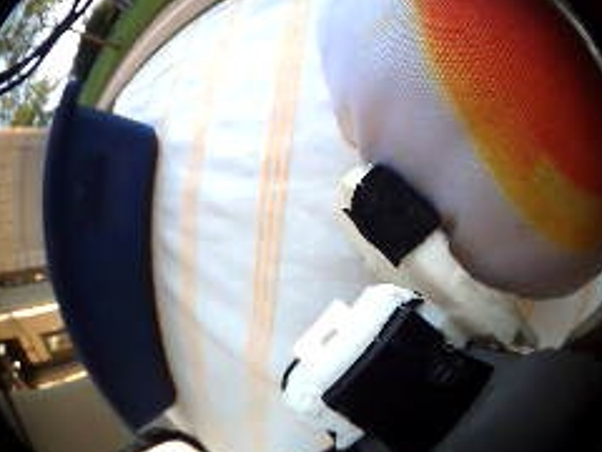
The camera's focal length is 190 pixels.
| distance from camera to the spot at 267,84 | 9 cm |
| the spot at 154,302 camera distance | 16 cm |
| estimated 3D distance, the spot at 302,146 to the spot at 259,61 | 7 cm |
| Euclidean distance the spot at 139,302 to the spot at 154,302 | 2 cm |
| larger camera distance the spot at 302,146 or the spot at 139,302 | the spot at 139,302 |
